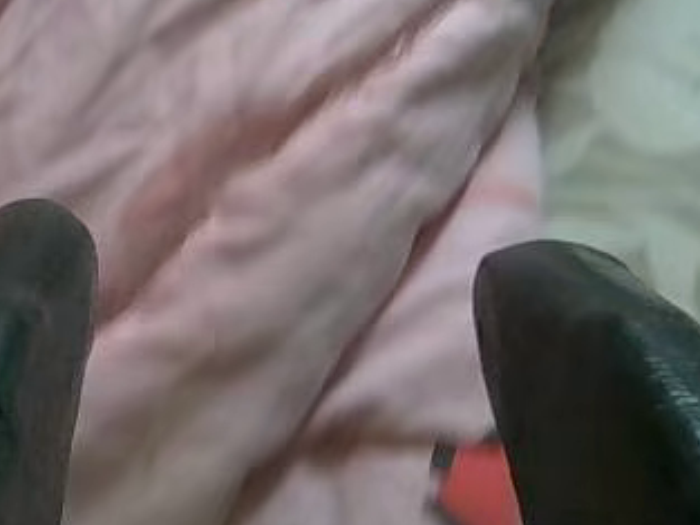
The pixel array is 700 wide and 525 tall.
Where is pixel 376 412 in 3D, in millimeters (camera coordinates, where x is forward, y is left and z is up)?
(199, -5, -32)

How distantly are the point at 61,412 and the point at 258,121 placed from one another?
0.13m

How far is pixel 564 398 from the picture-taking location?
83 mm

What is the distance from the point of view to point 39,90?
194mm

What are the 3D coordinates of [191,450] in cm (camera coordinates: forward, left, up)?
(18.1, 3.2, -3.8)

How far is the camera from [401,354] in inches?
8.10

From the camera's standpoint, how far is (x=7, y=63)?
0.20 meters

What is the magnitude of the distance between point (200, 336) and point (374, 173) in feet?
0.18

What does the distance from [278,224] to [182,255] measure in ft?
0.07

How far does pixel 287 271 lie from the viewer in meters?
0.19

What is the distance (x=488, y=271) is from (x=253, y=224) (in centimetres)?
9.4

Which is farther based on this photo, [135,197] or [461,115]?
[461,115]

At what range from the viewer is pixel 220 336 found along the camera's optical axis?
18.4cm

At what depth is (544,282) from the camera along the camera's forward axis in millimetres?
92

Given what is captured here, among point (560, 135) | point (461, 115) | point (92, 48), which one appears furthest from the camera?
point (560, 135)

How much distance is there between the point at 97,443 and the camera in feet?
0.58

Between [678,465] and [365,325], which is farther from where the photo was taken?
[365,325]

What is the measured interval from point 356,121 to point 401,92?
14 mm

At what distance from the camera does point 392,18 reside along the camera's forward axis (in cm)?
21.9

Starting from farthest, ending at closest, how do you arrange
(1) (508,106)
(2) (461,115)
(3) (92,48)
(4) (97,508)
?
(1) (508,106)
(2) (461,115)
(3) (92,48)
(4) (97,508)

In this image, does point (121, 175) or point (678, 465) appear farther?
point (121, 175)

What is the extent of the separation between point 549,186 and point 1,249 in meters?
0.22

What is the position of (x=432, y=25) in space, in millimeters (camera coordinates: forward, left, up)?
(223, -20, 58)
